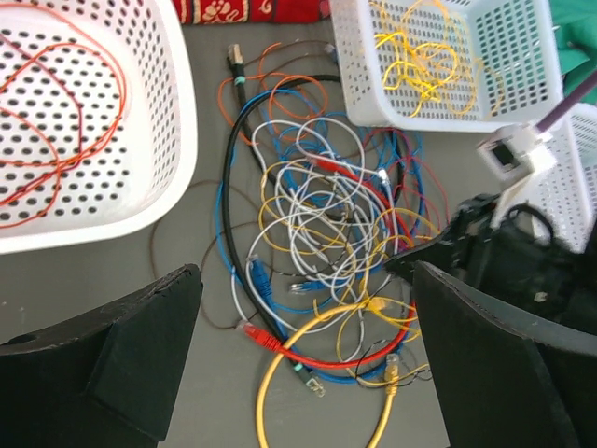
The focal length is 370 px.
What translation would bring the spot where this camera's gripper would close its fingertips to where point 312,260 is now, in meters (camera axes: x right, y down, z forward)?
(0.010, 0.021, 0.251)

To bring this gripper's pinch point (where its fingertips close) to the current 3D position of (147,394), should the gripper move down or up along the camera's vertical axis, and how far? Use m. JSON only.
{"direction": "down", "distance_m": 0.028}

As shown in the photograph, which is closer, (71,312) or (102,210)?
(71,312)

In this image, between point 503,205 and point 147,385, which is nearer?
point 147,385

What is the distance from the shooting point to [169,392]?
0.12m

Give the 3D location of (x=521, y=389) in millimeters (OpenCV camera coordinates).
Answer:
(44, 33, 73)

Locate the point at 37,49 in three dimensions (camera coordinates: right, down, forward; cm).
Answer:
(-23.1, -15.2, 31.4)

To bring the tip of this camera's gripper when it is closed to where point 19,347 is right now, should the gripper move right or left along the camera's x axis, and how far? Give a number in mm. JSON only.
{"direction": "left", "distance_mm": 51}

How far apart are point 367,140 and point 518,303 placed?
28.0 centimetres

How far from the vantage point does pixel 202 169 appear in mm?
367

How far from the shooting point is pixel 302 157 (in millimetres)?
422

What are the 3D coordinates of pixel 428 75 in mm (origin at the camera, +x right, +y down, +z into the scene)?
(184, -220, 533)

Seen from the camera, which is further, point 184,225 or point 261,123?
point 261,123

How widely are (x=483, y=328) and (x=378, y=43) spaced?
1.601 feet

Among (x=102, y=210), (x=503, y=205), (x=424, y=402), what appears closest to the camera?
(x=503, y=205)

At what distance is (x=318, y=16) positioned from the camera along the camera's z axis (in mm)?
463

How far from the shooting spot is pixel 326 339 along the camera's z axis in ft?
1.28

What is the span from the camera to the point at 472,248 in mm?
292

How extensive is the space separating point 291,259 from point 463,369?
296 mm

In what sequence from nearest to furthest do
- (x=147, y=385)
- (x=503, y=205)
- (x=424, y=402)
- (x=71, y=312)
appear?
(x=147, y=385) < (x=503, y=205) < (x=71, y=312) < (x=424, y=402)

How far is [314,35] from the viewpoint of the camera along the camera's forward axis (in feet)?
1.55

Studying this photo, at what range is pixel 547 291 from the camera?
0.836ft

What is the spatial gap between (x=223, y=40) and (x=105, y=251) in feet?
0.86

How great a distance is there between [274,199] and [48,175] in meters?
0.20

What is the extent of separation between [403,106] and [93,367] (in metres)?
0.51

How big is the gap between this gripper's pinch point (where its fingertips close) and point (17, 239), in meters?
0.18

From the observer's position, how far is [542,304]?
0.26 metres
